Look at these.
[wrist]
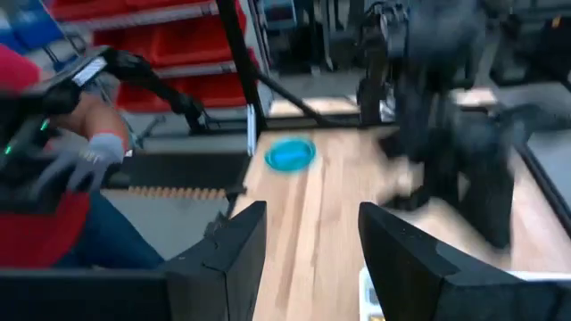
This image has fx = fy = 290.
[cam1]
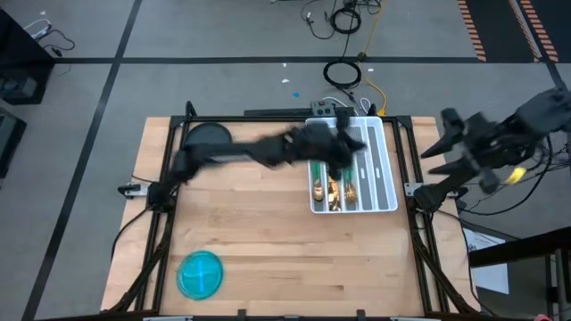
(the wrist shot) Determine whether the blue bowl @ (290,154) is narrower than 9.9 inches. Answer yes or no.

yes

